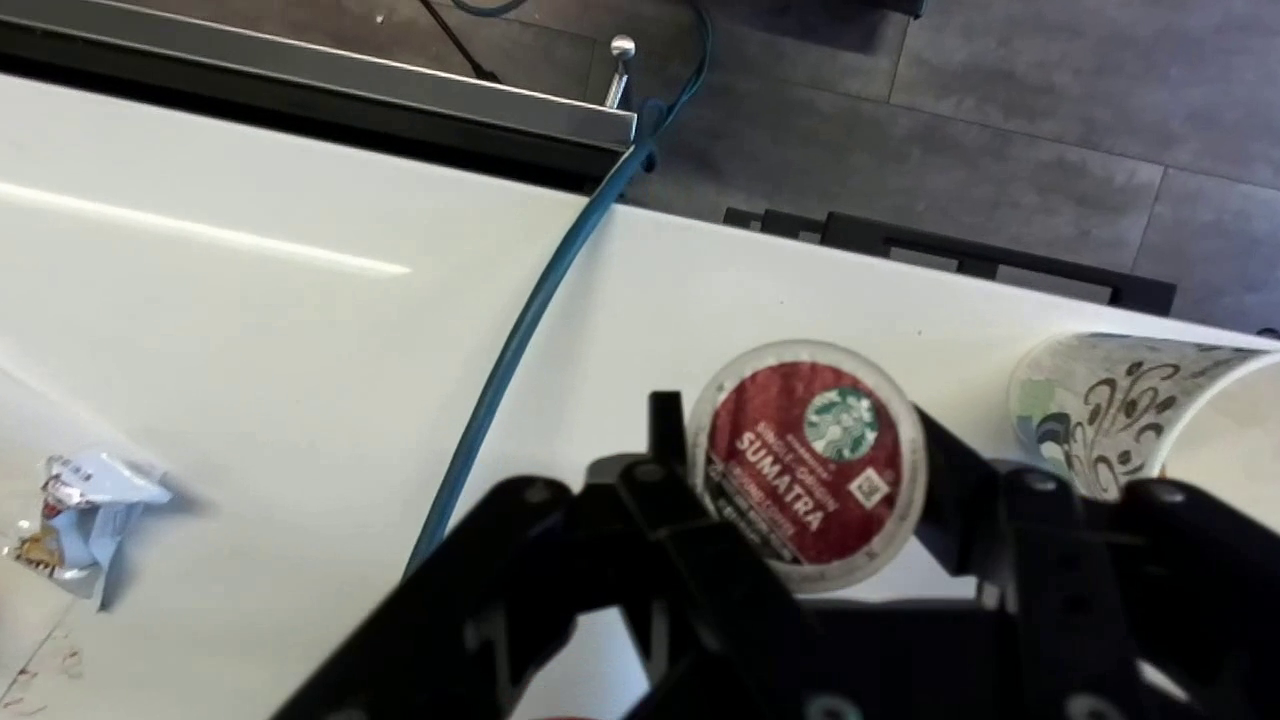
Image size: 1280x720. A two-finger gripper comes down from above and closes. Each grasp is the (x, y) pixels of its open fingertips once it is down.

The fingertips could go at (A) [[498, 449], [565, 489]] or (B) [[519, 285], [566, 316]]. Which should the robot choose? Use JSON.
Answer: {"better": "B", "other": "finger_hits_object"}

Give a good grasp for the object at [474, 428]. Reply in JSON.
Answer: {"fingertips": [[485, 330], [551, 363]]}

